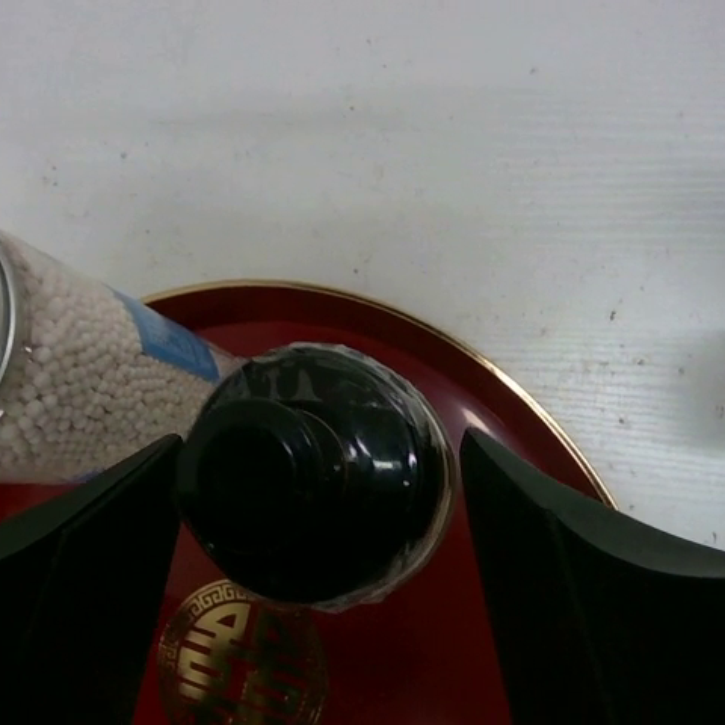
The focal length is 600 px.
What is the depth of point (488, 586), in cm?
12.6
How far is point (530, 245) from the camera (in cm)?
23.8
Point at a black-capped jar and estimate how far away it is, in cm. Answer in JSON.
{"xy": [317, 472], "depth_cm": 9.4}
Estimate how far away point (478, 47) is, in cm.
25.9
